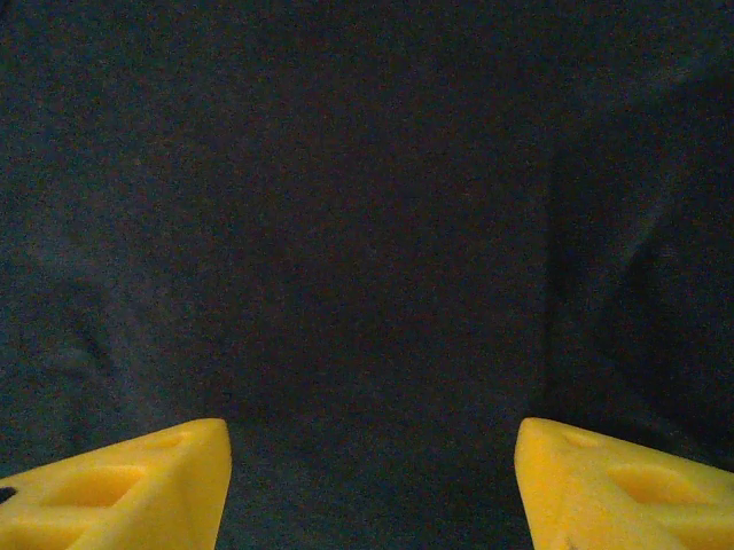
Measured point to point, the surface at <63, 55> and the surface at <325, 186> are 6.5 cm apart.
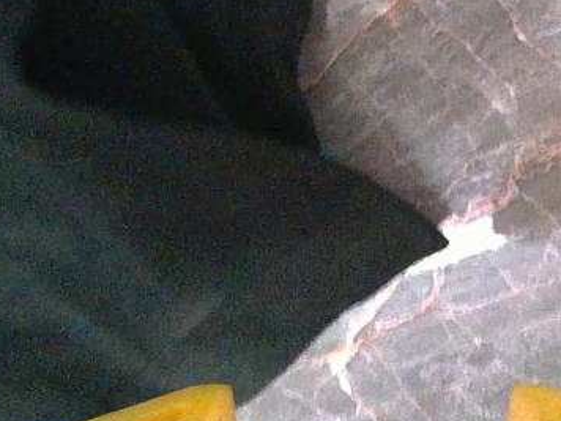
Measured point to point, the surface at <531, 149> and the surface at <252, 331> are 6.6 cm apart.
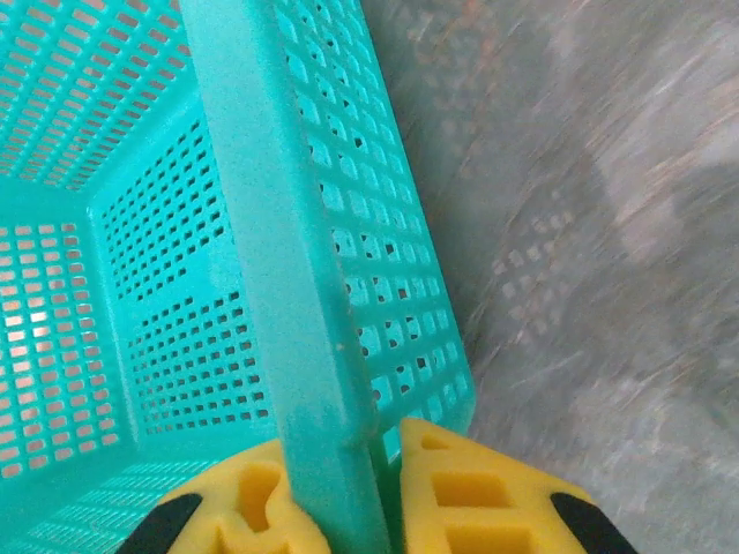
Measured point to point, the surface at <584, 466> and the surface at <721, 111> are 11.5 cm apart.
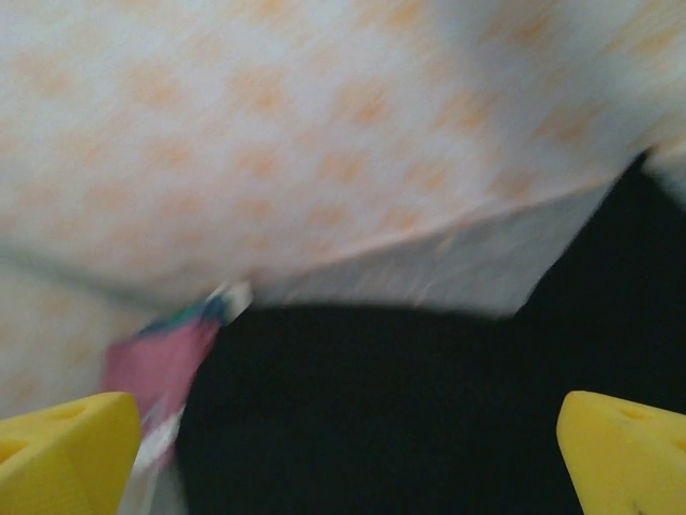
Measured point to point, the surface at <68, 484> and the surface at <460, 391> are 40.8 cm apart.
